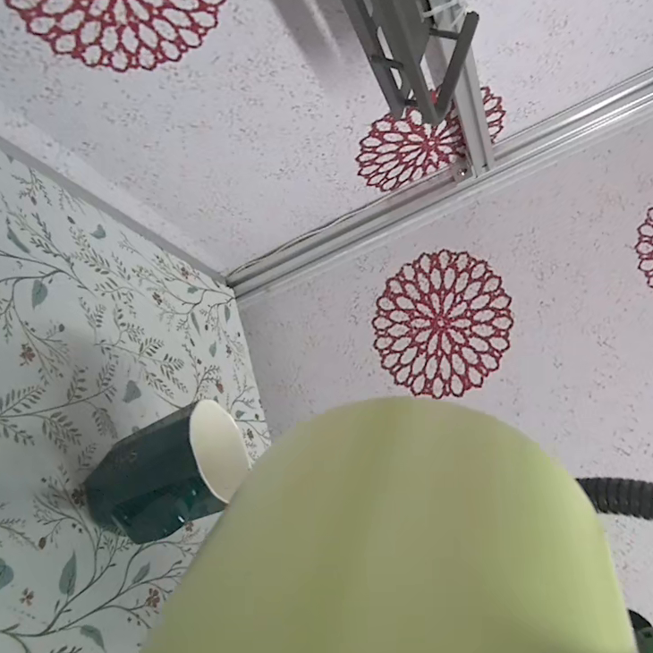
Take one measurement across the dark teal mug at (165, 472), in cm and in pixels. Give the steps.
Real size ≈ 7.8 cm
Edge pixels: (143, 427), (190, 522)
Apparent size = √((190 − 143)² + (522 − 427)²) = 106 px
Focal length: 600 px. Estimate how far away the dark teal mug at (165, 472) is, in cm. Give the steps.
Depth = focal length × real size ÷ apparent size = 600 × 7.8 ÷ 106 = 44.2 cm
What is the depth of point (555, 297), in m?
0.83
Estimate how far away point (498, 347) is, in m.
0.85
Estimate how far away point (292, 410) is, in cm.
92.0
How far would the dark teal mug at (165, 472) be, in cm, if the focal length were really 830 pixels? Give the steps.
Depth = focal length × real size ÷ apparent size = 830 × 7.8 ÷ 106 = 61.1 cm
